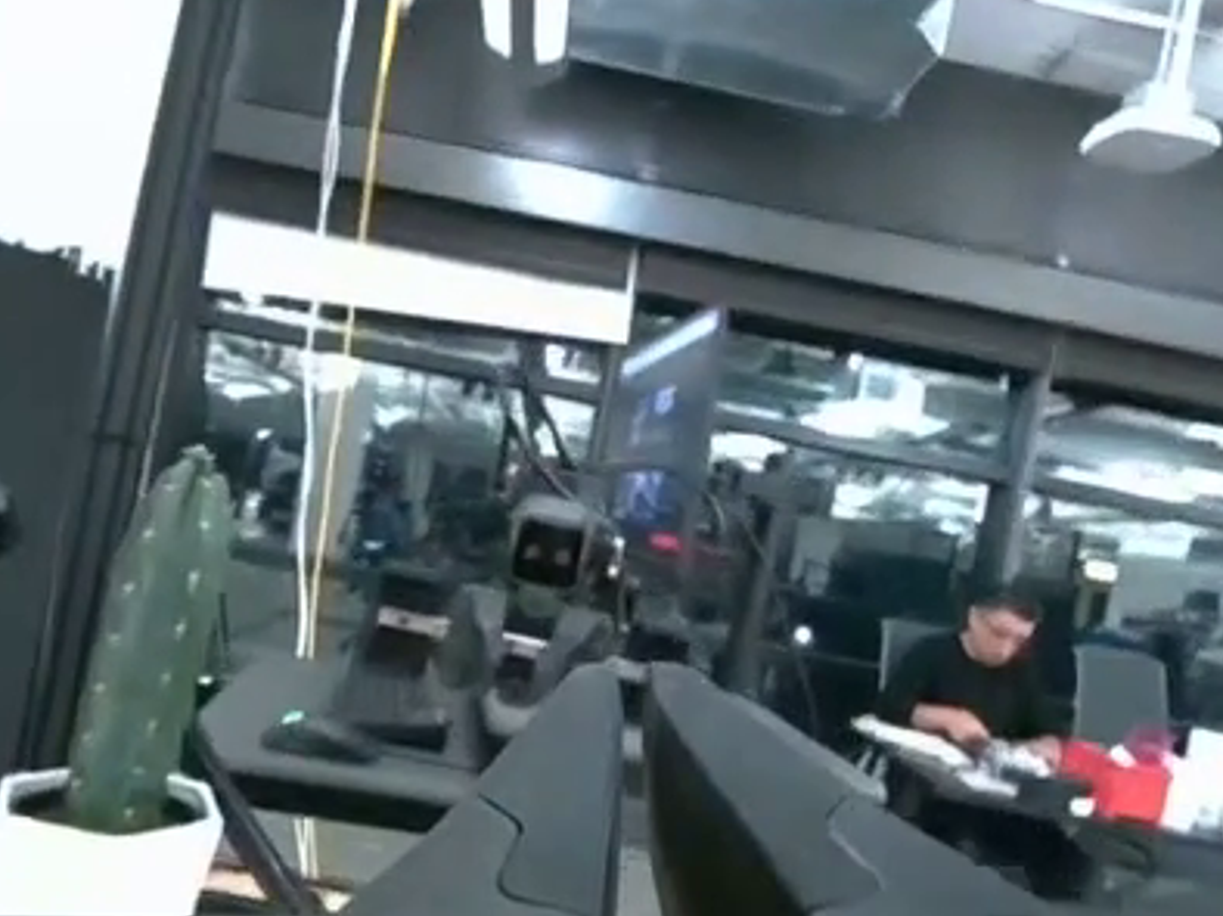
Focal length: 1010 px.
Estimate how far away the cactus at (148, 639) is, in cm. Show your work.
Real size ≈ 7.0 cm
Edges: (100, 629), (215, 655)
Apparent size = √((215 - 100)² + (655 - 629)²) = 118 px
Distance = focal length × real size / apparent size = 1010 × 7.0 / 118 = 59.9 cm
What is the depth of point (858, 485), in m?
3.722
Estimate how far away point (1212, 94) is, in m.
3.586
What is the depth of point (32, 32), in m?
3.270
